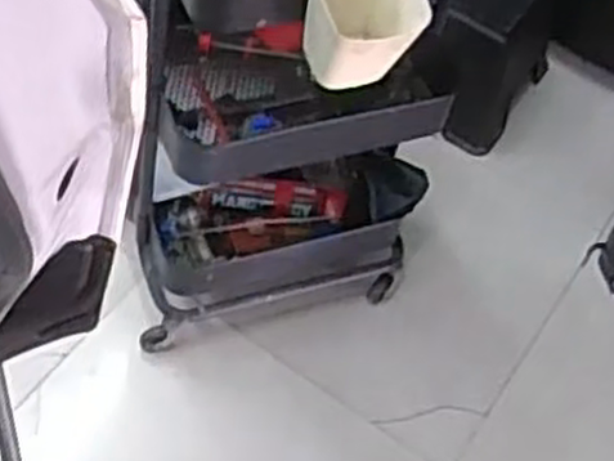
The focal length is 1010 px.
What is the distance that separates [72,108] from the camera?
0.337 m

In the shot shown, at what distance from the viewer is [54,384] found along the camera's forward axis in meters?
1.620

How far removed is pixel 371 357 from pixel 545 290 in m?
0.354

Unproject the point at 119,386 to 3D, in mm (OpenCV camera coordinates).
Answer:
(-306, 253, 1619)

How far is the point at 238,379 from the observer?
5.373ft

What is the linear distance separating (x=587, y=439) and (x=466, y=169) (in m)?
0.619

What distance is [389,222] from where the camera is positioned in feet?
5.642

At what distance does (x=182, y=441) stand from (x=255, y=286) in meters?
0.281

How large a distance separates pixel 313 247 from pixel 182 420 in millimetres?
356

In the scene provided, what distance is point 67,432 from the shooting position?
5.250 ft

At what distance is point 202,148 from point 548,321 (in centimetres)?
77.9

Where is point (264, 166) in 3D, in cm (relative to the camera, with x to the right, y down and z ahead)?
(-6.0, -8.7, 138.0)

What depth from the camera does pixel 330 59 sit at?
111.2 centimetres

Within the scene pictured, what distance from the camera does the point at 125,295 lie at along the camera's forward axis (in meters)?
1.659

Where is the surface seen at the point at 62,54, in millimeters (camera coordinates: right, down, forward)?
(-76, -55, 309)

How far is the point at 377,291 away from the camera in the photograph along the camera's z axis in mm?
1765

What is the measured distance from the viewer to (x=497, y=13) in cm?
189.5

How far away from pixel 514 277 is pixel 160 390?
0.708 meters
